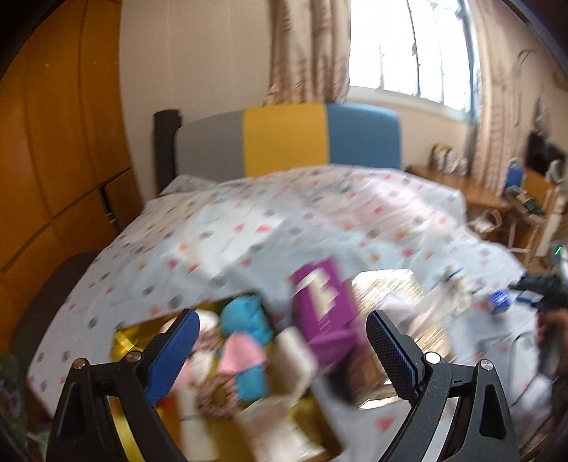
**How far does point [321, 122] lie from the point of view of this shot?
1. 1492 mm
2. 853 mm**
2. 853 mm

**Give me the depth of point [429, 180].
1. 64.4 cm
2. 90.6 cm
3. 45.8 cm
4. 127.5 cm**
2. 90.6 cm

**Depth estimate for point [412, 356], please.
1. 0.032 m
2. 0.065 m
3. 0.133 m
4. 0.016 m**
2. 0.065 m

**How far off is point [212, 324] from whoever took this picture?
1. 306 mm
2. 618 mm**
1. 306 mm

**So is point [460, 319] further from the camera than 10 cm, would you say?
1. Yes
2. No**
1. Yes

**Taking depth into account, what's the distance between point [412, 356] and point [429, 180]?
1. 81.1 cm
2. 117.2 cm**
2. 117.2 cm

